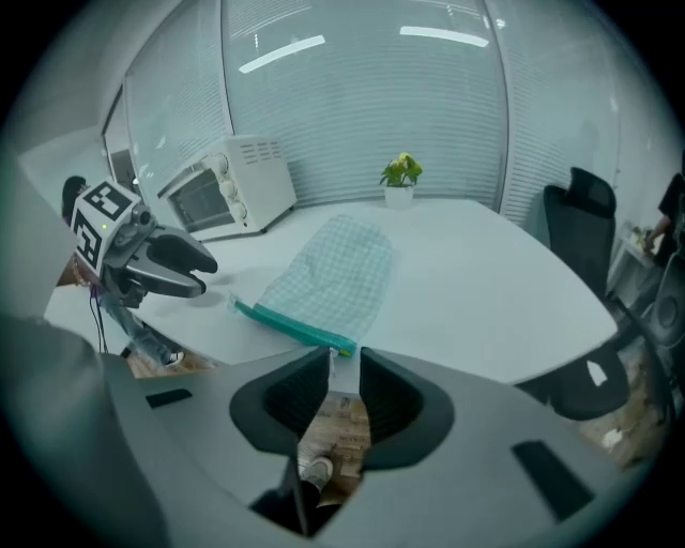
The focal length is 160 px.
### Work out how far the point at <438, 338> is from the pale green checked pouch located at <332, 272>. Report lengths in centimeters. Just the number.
14.4

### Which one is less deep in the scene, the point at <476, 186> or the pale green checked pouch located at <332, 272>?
pale green checked pouch located at <332, 272>

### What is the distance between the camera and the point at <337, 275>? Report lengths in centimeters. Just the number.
20.9

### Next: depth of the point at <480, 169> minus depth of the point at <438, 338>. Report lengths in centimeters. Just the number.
31.2

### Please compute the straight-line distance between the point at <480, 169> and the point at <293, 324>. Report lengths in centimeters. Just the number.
76.9

